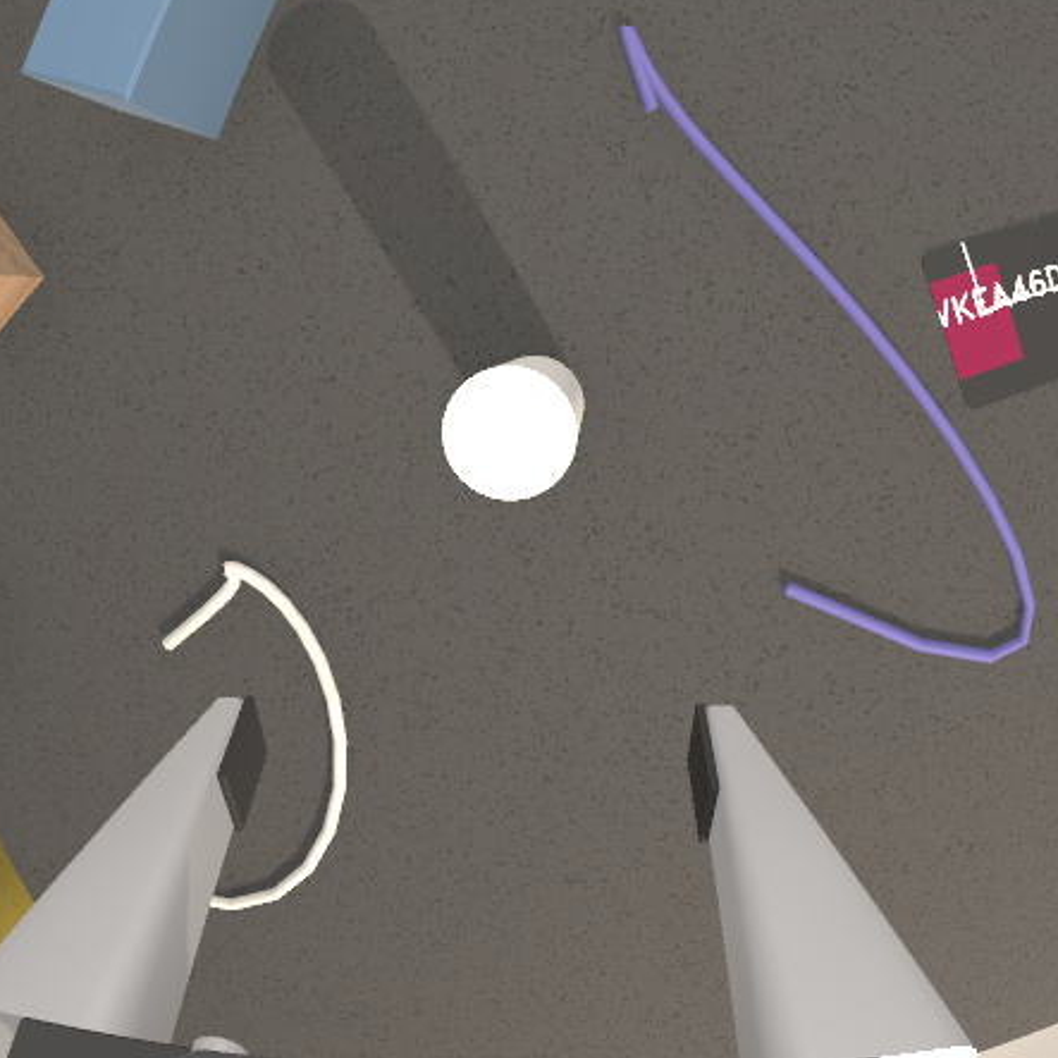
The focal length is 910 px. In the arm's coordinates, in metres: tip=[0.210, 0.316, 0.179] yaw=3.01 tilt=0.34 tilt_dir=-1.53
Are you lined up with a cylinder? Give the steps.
Cylinder: at (514, 428)
Spot straight below the gripper: (545, 503)
Offset right in the picture: about -0.002 m
Offset up in the picture: about 0.033 m
Picture right, in the arm's axes = (cos(yaw), sin(yaw)) = (cos(3.01), sin(3.01)) = (-0.991, 0.131)
Picture up, in the arm's axes = (-sin(yaw), cos(yaw)) = (-0.131, -0.991)
Move = offset right * picture right + offset up * picture up = -0.002 * (-0.991, 0.131) + 0.033 * (-0.131, -0.991) = (-0.002, -0.033) m
New position = tip + move = (0.210, 0.316) + (-0.002, -0.033) = (0.208, 0.283) m
Length of the move = sqrt((-0.002)^2 + (-0.033)^2) = 0.033 m
Lined up (within 0.02 m)? 0.033 >= 0.02, so no
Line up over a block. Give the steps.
Block: at (151, 48)
Spot straight below the gripper: (545, 503)
Offset right in the picture: about -0.104 m
Offset up in the picture: about 0.141 m
Picture right, in the arm's axes = (cos(yaw), sin(yaw)) = (cos(3.01), sin(3.01)) = (-0.991, 0.131)
Picture up, in the arm's axes = (-sin(yaw), cos(yaw)) = (-0.131, -0.991)
Move = offset right * picture right + offset up * picture up = -0.104 * (-0.991, 0.131) + 0.141 * (-0.131, -0.991) = (0.085, -0.153) m
New position = tip + move = (0.210, 0.316) + (0.085, -0.153) = (0.295, 0.163) m
Length of the move = sqrt(0.085^2 + (-0.153)^2) = 0.175 m
Lined up before moving (within 0.02 m)? 0.175 >= 0.02, so no
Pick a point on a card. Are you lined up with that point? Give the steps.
Card: at (1042, 299)
Spot straight below the gripper: (545, 503)
Offset right in the picture: about 0.169 m
Offset up in the picture: about 0.076 m
Picture right, in the arm's axes = (cos(yaw), sin(yaw)) = (cos(3.01), sin(3.01)) = (-0.991, 0.131)
Picture up, in the arm's axes = (-sin(yaw), cos(yaw)) = (-0.131, -0.991)
Move = offset right * picture right + offset up * picture up = 0.169 * (-0.991, 0.131) + 0.076 * (-0.131, -0.991) = (-0.177, -0.053) m
New position = tip + move = (0.210, 0.316) + (-0.177, -0.053) = (0.033, 0.263) m
Length of the move = sqrt((-0.177)^2 + (-0.053)^2) = 0.185 m
Lined up (within 0.02 m)? 0.185 >= 0.02, so no
